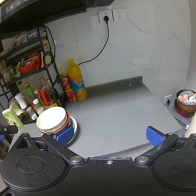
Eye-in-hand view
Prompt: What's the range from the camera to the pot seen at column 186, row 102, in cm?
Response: That's 64.8 centimetres.

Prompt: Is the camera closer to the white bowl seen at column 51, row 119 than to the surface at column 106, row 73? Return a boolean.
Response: True

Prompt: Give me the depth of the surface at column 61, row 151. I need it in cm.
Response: Its depth is about 6.4 centimetres.

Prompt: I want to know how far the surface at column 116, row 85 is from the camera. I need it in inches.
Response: It's 31.3 inches away.

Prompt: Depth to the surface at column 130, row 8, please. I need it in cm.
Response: 51.1 centimetres, roughly.

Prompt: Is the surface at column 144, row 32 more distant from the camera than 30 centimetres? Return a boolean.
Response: True

